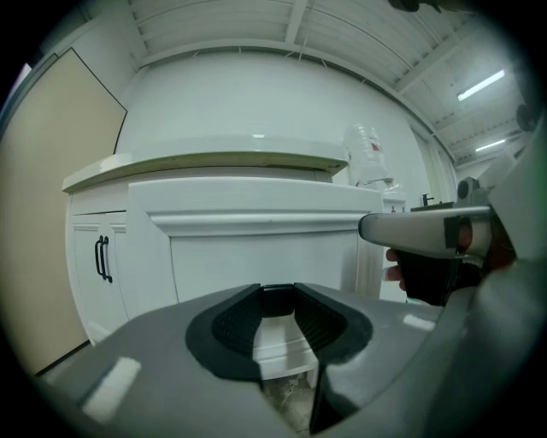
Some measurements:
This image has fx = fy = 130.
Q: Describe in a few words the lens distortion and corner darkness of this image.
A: Strong fisheye distortion, dark corners
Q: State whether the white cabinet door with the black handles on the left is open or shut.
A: Shut
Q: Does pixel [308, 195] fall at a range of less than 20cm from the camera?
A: Yes
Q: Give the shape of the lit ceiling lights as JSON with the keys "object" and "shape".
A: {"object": "ceiling lights", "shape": "long thin bars"}
